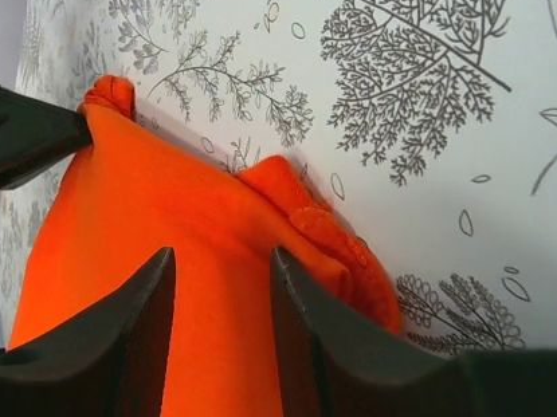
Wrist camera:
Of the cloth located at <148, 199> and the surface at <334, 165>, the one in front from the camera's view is the surface at <334, 165>.
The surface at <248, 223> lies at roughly 162 millimeters from the camera.
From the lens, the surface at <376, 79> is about 134 millimeters away.
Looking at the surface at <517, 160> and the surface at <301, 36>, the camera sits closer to the surface at <517, 160>.
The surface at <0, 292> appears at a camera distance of 634 millimeters.
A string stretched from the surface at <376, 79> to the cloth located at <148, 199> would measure 108 millimeters.
